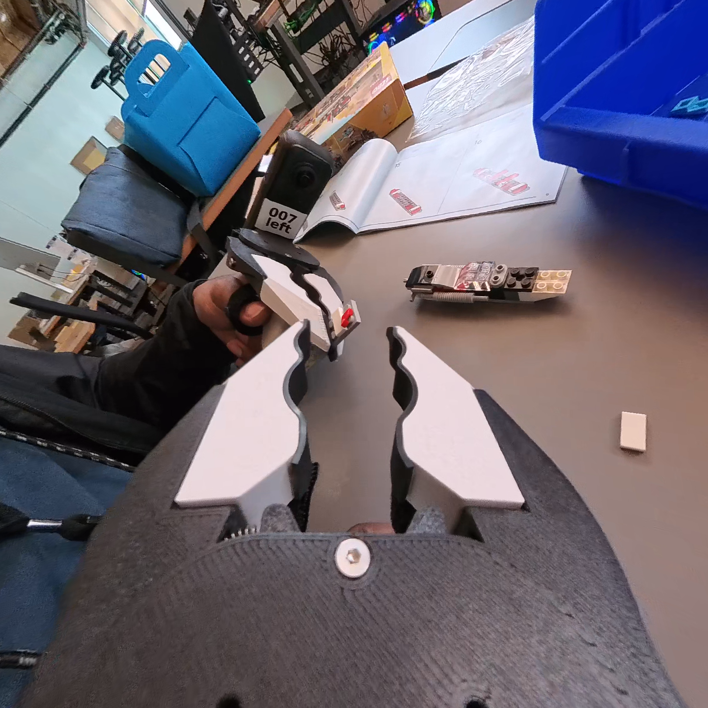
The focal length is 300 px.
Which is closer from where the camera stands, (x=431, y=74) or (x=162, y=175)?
(x=431, y=74)

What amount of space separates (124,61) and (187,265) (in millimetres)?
5764

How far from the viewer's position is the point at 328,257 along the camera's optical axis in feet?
1.19

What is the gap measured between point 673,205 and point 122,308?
489.1 cm

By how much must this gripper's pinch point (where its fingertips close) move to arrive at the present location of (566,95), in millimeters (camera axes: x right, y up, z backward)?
(128, 139, -24)

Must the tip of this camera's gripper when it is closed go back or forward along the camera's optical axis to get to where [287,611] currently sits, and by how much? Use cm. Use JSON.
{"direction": "back", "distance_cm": 10.9}

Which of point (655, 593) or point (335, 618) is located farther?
point (655, 593)

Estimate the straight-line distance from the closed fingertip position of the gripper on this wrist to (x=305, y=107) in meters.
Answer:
3.77

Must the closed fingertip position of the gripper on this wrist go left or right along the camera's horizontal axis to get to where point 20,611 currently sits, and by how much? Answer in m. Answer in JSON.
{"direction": "left", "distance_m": 0.179}

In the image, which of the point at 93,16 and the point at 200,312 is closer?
the point at 200,312

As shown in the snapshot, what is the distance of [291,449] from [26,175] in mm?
6835

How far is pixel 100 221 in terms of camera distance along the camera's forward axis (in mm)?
819

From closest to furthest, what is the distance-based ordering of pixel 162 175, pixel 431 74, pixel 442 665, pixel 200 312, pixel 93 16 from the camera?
pixel 442 665
pixel 200 312
pixel 431 74
pixel 162 175
pixel 93 16

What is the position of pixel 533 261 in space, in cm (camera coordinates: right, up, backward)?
(12.1, 6.2, -20.0)

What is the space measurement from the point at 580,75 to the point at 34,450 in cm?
44.6

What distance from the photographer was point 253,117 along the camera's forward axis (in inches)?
47.67

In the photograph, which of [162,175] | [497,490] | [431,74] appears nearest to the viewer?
[497,490]

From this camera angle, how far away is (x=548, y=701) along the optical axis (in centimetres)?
3.8

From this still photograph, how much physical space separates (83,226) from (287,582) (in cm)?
108.6

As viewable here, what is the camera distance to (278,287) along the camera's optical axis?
0.19 m

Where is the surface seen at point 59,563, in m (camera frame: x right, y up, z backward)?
(-0.184, -0.131, -0.186)

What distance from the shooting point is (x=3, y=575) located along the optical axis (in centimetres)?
16.6

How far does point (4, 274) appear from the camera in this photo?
156.17 inches

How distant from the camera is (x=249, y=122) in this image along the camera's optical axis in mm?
960

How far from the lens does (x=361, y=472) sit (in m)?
0.20

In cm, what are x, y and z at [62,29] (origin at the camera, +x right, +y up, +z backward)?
(-427.2, 475.3, -435.3)

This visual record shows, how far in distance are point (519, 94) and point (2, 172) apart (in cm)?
678.9
